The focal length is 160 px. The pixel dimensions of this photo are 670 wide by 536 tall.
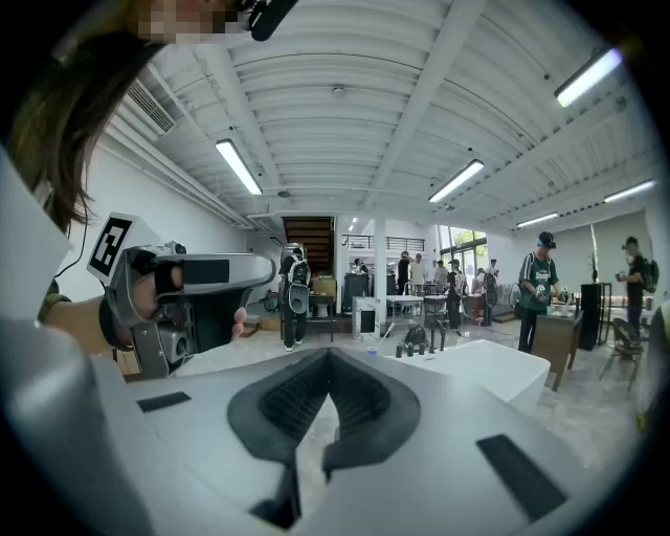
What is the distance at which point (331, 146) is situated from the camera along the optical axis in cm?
174.4

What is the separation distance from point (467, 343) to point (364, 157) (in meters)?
2.54

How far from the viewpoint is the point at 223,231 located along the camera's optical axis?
3209 mm

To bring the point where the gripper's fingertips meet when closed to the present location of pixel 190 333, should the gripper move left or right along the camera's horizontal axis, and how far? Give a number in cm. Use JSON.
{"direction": "left", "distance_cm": 14.0}

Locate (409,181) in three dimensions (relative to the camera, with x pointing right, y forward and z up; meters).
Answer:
(1.363, 2.390, 1.566)

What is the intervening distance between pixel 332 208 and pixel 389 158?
169.0 centimetres

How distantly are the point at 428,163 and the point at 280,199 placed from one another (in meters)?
2.86

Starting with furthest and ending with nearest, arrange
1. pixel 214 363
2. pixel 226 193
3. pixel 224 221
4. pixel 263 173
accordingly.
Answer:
pixel 224 221 → pixel 226 193 → pixel 263 173 → pixel 214 363

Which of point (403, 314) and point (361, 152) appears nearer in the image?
point (361, 152)

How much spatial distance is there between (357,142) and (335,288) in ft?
8.52

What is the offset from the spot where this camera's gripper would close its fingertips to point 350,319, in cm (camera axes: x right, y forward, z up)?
(39.1, 315.9, -99.4)

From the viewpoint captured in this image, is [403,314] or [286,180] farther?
[403,314]

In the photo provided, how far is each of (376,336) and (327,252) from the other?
276.9 cm

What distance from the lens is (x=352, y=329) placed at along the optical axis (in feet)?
10.14

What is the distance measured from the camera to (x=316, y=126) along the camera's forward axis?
1424 mm

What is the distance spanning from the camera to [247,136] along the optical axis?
52.95 inches

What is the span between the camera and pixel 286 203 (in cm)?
320.4

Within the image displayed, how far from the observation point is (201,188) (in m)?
1.88

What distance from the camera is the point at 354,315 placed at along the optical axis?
116.75 inches

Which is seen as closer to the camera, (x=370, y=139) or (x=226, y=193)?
(x=370, y=139)

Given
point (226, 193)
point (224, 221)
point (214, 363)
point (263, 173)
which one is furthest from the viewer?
point (224, 221)

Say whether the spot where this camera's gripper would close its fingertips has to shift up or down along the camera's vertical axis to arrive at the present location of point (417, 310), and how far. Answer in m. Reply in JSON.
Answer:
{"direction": "down", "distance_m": 0.899}

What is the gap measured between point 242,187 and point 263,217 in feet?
3.64

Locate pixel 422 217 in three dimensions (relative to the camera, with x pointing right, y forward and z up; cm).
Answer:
(221.8, 346.1, 131.8)

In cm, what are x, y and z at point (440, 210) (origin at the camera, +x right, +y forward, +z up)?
(264.0, 328.1, 146.4)

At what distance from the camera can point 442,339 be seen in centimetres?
104.4

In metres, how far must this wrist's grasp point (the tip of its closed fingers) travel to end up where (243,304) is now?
0.10
